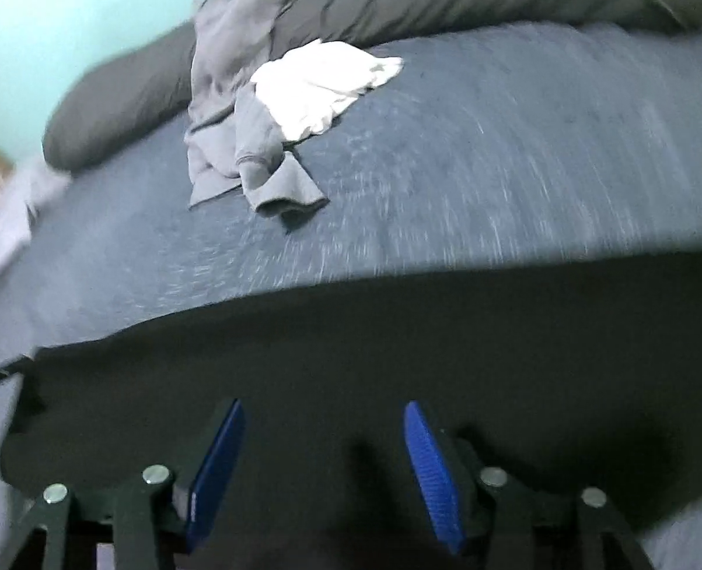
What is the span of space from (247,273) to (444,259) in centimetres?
17.1

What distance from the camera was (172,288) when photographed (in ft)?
1.111

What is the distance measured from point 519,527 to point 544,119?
373mm

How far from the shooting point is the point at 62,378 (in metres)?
0.274

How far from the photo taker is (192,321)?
256 mm

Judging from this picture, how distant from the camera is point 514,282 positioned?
0.624 ft

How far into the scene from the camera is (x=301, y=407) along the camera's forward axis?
0.194 meters

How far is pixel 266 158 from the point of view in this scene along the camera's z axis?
342 mm

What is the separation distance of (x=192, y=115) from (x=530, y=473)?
0.713m

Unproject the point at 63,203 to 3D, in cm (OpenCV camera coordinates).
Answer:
(-81.0, -25.6, 76.5)

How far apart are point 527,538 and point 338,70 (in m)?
0.535

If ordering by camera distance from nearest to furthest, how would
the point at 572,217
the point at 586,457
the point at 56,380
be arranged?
the point at 586,457 < the point at 572,217 < the point at 56,380

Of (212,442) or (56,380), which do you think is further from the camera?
(56,380)

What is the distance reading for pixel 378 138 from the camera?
0.374m

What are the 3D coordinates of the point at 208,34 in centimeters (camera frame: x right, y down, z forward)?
(-27.1, -51.5, 55.1)

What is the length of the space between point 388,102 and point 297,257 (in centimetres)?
26.1

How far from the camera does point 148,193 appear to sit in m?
0.513

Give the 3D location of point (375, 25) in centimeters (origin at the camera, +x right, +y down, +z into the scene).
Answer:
(5.1, -45.8, 51.2)

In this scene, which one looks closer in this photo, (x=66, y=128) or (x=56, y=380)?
(x=56, y=380)

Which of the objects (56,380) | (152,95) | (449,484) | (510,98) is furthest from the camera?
(152,95)

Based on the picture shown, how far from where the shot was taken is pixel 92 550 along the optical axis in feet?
0.160

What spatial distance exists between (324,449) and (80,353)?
0.271 metres

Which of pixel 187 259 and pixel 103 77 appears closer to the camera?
pixel 187 259
